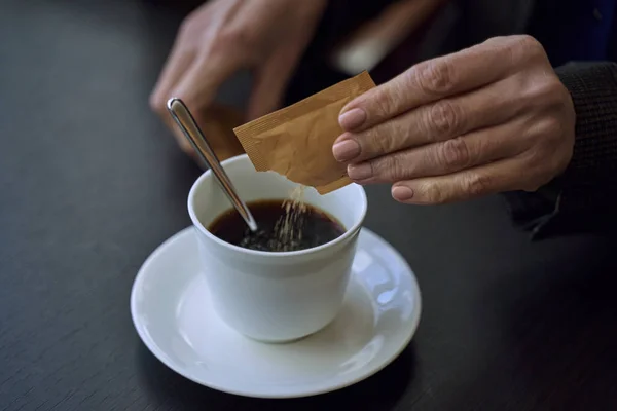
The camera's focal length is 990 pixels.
What's the minimum gripper opening that fits around the brown sugar packet at (303, 137)?
0.045 m
Grasp planning: width of the white coffee cup?
0.089 m
Measure the white saucer for me, longest side.
0.142 m
